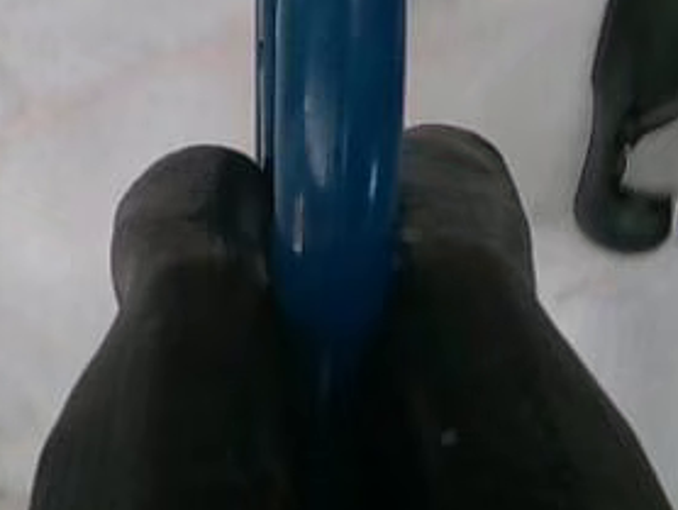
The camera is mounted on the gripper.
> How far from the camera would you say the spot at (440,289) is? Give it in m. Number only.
0.070
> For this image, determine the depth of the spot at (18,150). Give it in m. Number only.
0.661
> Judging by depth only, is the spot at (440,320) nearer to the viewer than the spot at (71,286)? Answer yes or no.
yes
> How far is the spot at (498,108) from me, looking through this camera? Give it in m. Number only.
0.647
